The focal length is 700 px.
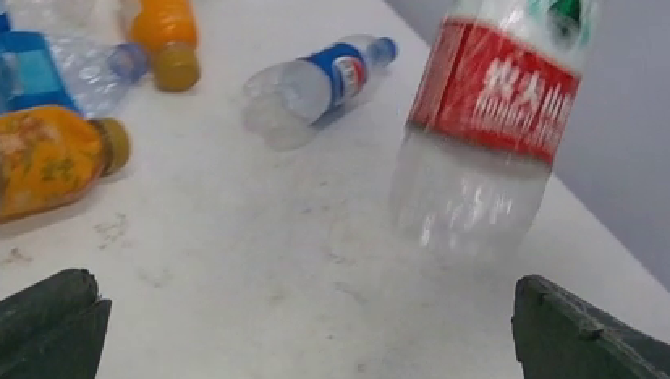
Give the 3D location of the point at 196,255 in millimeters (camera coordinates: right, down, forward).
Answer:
(-103, 49, 518)

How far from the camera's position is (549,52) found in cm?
28.3

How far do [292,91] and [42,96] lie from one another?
22.4 centimetres

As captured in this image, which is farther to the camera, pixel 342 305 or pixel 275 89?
pixel 275 89

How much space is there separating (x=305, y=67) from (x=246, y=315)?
25.2 centimetres

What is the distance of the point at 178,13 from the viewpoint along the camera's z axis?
621 mm

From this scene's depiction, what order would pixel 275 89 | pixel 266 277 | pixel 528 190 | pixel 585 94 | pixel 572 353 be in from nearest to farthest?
pixel 572 353 < pixel 528 190 < pixel 266 277 < pixel 275 89 < pixel 585 94

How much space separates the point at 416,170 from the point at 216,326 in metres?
0.245

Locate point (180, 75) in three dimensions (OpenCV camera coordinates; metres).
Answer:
(-0.136, -0.100, 0.616)

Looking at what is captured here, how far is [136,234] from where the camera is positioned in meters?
0.507

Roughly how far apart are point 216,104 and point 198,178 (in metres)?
0.101

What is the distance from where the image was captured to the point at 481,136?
28.1cm

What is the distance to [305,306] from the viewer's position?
527 mm

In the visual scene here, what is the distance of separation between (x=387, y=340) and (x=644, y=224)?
0.422 metres

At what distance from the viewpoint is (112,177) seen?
53.4cm

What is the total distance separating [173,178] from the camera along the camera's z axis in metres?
0.561

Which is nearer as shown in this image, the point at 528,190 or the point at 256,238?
the point at 528,190

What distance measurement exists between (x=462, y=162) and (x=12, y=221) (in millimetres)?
329

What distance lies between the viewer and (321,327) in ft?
1.709

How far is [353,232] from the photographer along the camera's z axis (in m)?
0.606

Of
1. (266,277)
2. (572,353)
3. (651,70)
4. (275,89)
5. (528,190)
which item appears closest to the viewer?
(572,353)

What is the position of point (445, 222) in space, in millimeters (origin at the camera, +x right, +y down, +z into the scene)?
(46, 14, 291)

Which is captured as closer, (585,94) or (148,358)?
(148,358)
